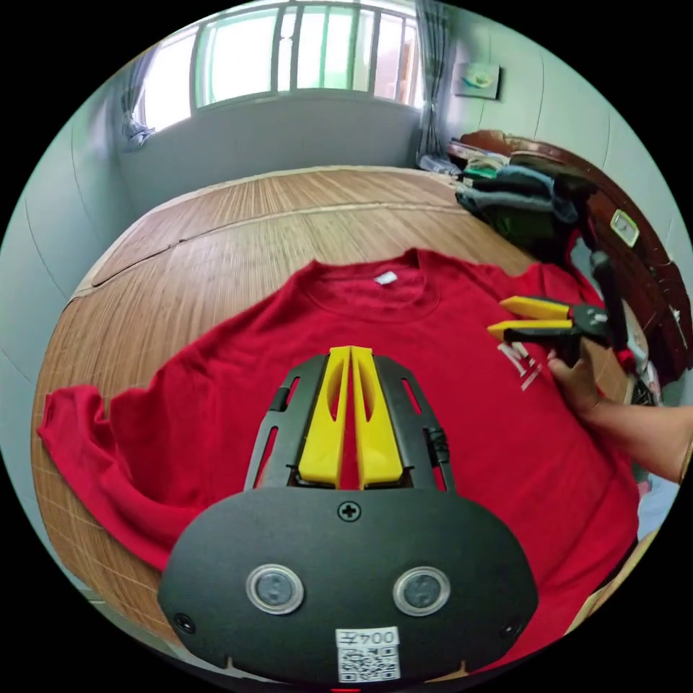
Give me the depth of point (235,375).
Close to 19.6cm.

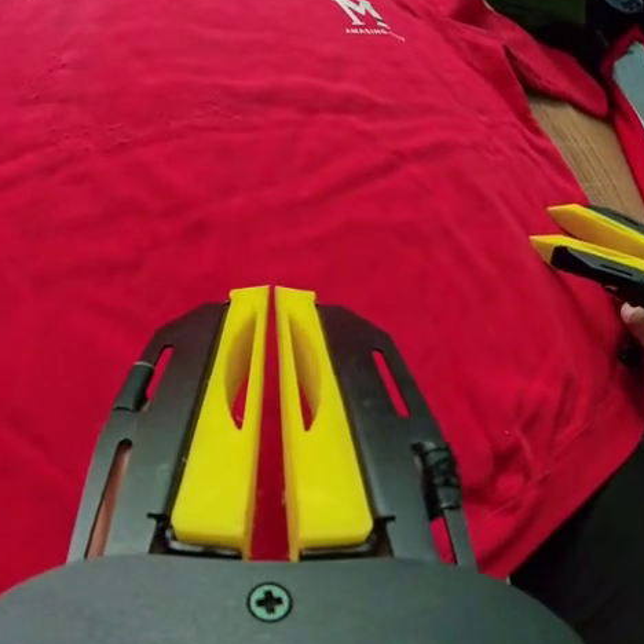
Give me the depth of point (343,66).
Close to 30.7cm.

